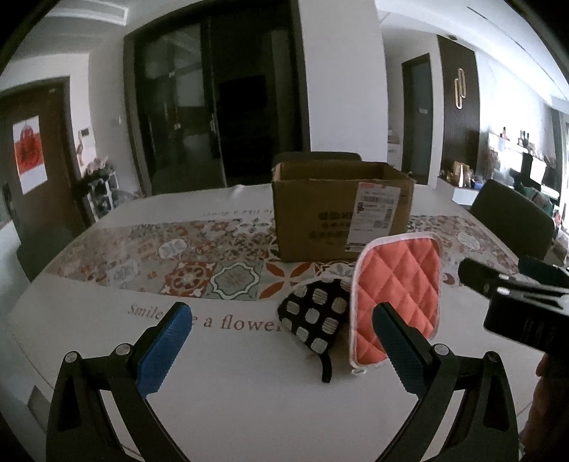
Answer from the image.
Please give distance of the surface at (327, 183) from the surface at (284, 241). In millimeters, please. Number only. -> 124
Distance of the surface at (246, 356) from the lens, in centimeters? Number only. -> 24.1
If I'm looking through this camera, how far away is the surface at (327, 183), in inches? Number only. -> 12.3
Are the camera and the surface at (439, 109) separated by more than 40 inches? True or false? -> True
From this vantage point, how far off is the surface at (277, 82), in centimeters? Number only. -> 137.5
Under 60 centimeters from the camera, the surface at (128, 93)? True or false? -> False
